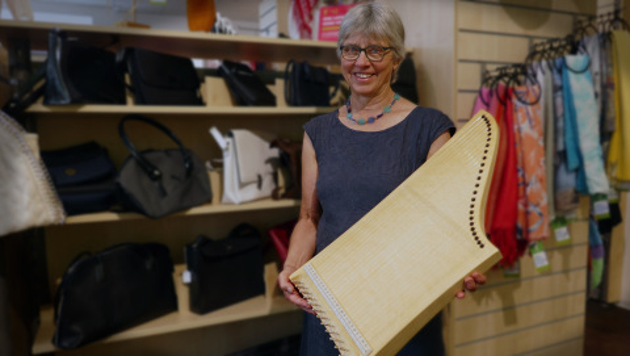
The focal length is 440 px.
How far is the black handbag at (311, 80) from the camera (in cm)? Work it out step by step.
Edge pixels: (284, 83), (338, 83)
Physical size ≈ 27.8 cm
Size in the image = 338 − 284 = 54 px
Depth = focal length × physical size / size in the image = 440 × 27.8 / 54 = 226.5 cm
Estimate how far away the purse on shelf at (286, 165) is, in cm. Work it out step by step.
Edge pixels: (285, 138), (284, 198)
Physical size ≈ 30.5 cm
Size in the image = √((285 − 284)² + (198 − 138)²) = 60 px
Depth = focal length × physical size / size in the image = 440 × 30.5 / 60 = 223.7 cm
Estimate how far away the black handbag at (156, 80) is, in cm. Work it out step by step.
Edge pixels: (122, 51), (203, 104)
Physical size ≈ 43.5 cm
Size in the image = √((203 − 122)² + (104 − 51)²) = 97 px
Depth = focal length × physical size / size in the image = 440 × 43.5 / 97 = 197.3 cm
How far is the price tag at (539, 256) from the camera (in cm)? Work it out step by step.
Edge pixels: (535, 242), (543, 271)
Physical size ≈ 15.5 cm
Size in the image = √((543 − 535)² + (271 − 242)²) = 30 px
Depth = focal length × physical size / size in the image = 440 × 15.5 / 30 = 227.3 cm
